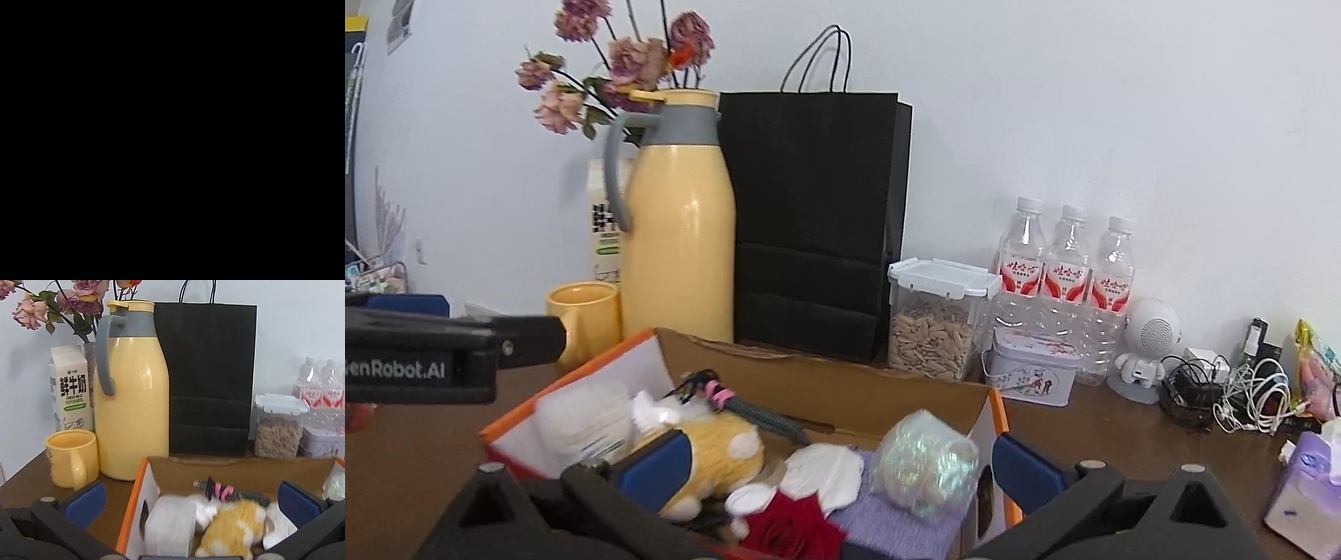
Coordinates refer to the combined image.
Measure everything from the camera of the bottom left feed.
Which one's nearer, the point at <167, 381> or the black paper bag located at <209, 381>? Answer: The point at <167, 381>.
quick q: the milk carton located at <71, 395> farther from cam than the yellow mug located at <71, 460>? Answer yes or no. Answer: Yes.
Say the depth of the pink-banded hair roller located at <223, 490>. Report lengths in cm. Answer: Approximately 33.4cm.
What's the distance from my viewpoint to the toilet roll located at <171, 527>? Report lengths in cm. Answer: Approximately 24.0cm.
